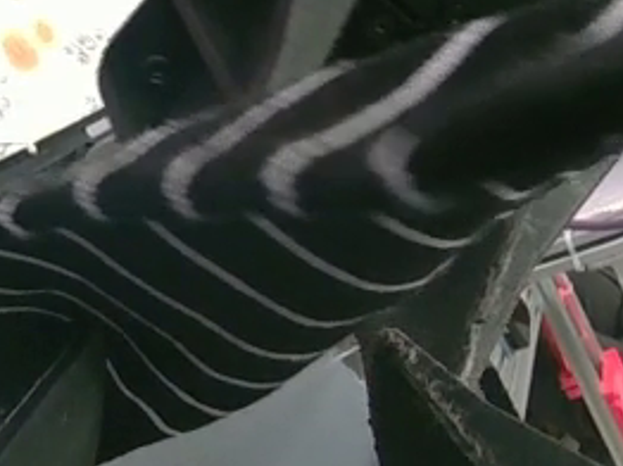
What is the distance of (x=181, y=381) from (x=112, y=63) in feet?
0.26

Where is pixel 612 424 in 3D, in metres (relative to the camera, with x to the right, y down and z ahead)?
(0.474, 0.302, 1.513)

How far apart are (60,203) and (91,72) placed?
0.65m

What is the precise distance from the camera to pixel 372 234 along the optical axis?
0.10 m

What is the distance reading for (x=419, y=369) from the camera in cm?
12.0

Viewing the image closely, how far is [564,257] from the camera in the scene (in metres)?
0.85

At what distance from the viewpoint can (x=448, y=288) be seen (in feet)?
0.54

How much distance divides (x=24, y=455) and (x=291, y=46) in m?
0.08

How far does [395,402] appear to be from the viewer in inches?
4.89

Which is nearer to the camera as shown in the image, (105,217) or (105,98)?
(105,217)

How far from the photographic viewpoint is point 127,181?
4.42 inches

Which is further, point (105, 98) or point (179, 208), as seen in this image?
point (105, 98)

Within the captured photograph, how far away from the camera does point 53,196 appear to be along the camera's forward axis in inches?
4.51

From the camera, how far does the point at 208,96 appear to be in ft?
0.58

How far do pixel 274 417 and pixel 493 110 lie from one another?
0.72 meters

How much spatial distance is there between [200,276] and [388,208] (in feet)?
0.09

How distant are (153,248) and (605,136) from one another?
54mm

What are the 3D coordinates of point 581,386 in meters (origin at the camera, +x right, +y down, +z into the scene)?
(0.428, 0.244, 1.525)

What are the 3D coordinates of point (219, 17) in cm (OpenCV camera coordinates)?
(-1.8, -4.1, 17.7)

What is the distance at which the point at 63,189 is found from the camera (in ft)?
0.38
